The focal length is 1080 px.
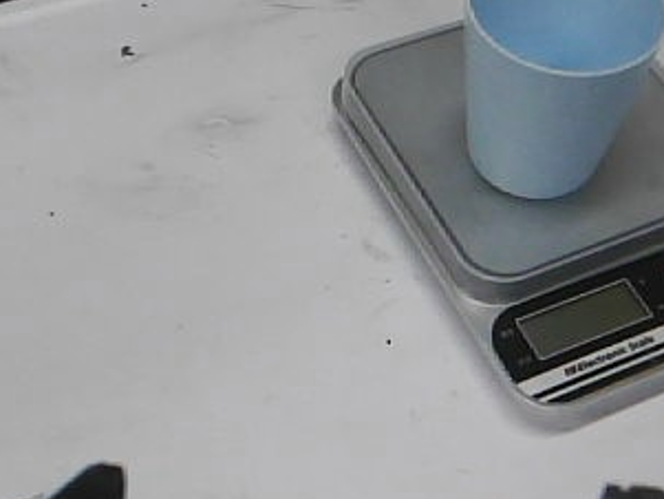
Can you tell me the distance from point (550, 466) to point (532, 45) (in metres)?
0.17

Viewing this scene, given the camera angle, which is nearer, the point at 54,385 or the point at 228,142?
the point at 54,385

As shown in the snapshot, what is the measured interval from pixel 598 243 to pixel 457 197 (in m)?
0.06

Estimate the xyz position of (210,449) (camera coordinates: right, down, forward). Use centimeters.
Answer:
(-4.7, 7.8, 42.0)

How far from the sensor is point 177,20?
0.58 m

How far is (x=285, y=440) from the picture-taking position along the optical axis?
423 mm

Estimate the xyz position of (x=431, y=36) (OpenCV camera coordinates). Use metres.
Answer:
(0.047, -0.100, 0.513)

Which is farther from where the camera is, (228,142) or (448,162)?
(228,142)

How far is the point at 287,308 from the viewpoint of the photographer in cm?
46.3

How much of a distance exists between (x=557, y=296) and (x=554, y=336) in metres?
0.02

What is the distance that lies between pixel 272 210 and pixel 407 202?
0.217ft

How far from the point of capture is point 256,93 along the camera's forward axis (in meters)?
0.54

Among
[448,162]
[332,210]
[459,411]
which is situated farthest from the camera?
[332,210]

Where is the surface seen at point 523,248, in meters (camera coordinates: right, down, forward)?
(0.078, 0.000, 0.438)

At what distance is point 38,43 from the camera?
0.56m

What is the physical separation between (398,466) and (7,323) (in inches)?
6.82

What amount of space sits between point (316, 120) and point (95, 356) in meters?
0.16

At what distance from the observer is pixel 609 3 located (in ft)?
1.40

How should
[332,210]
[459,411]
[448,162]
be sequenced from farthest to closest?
[332,210]
[448,162]
[459,411]

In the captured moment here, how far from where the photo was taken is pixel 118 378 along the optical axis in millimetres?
440

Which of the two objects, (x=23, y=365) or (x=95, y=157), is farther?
(x=95, y=157)

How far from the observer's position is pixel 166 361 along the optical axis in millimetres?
446

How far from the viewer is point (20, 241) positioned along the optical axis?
0.48 meters
